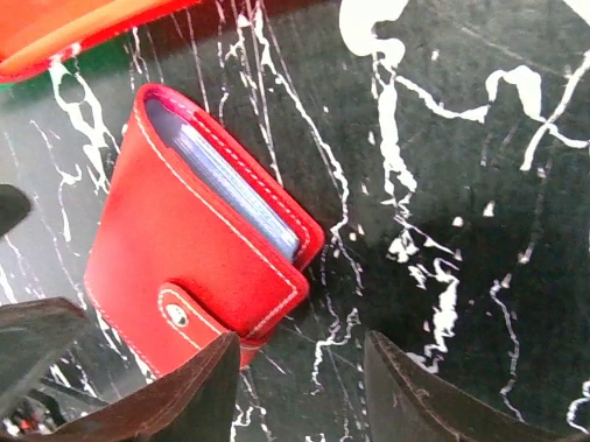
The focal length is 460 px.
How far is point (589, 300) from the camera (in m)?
0.108
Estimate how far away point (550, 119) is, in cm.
9.5
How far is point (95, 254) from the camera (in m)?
0.186
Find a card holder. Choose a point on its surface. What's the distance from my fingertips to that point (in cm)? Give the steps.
Where the fingertips would meet: pixel (301, 345), depth ≈ 14.9 cm
Card holder: pixel (187, 268), depth ≈ 15.2 cm
Forward = object depth − fingertip depth = 15.2 − 14.9 = 0.3 cm
Right of the fingertips ≈ -3.8 cm
Down from the fingertips ≈ -2.5 cm
Total distance = √(forward² + right² + down²) = √(0.3² + (-3.8)² + (-2.5)²) = 4.6 cm
